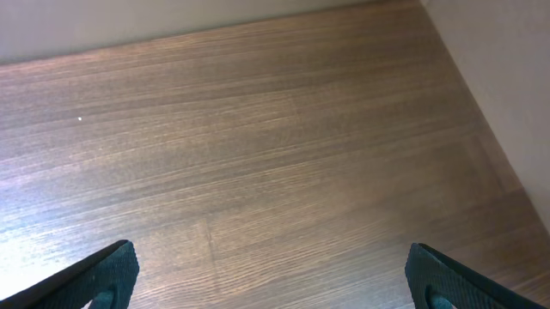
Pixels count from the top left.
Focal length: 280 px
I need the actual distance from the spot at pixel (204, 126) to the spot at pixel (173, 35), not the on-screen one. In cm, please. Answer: Approx. 16.4 cm
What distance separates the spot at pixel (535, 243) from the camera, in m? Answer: Approx. 0.415 m
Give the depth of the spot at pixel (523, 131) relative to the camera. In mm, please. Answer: Approx. 421 mm
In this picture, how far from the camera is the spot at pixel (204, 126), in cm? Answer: Approx. 40.0 cm
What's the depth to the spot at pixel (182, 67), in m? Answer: Approx. 0.424 m
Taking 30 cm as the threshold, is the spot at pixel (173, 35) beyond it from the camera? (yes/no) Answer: Yes
